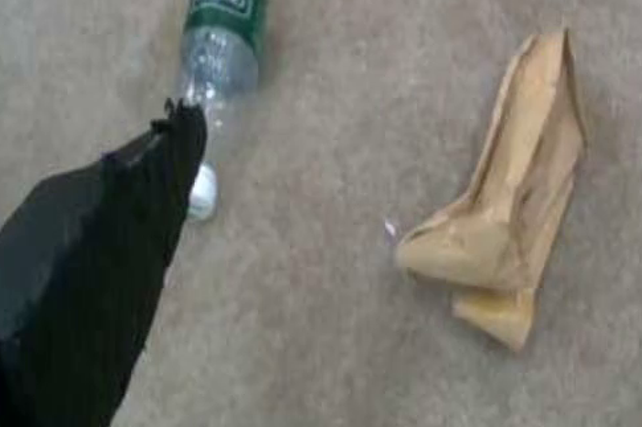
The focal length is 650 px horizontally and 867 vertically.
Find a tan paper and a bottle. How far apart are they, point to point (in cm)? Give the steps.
Tan paper: pixel (485, 243), depth ≈ 33.9 cm
Bottle: pixel (220, 52), depth ≈ 45.8 cm
Gap in the image plane ≈ 19.6 cm
Depth gap = 45.8 - 33.9 = 11.9 cm
Distance = sqrt(gap in the image plane^2 + depth gap^2) = sqrt(19.6^2 + 11.9^2) = 22.9 cm
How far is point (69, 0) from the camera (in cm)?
57.0
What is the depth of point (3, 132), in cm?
49.9
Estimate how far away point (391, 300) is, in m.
0.41
